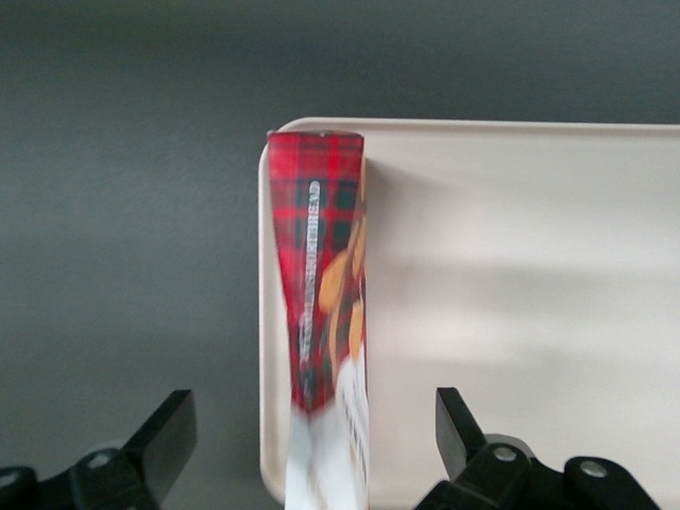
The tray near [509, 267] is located 17.6 cm from the end effector's fingertips.
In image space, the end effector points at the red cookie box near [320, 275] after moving up.
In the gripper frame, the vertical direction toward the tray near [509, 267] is up.
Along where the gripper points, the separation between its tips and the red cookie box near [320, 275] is 1.9 cm.
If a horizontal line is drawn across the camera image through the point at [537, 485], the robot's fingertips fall above it.
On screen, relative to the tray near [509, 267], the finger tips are lower.
